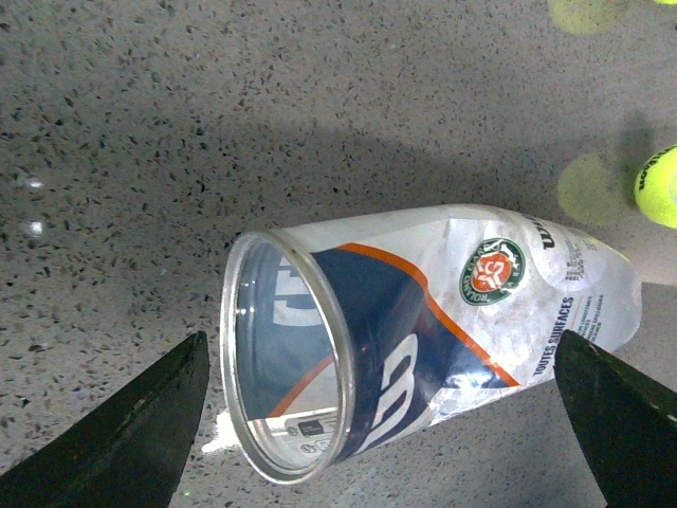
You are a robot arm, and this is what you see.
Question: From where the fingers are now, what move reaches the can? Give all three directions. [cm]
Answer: 1.0 centimetres to the left, 0.6 centimetres up, 0.1 centimetres back

